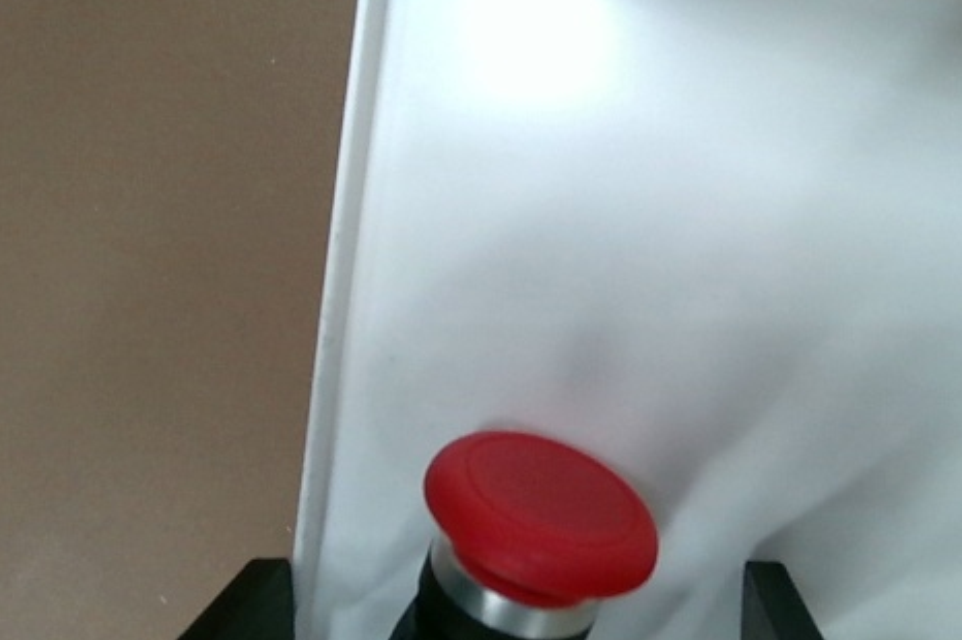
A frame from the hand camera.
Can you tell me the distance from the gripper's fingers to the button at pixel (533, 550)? around 2.1 inches
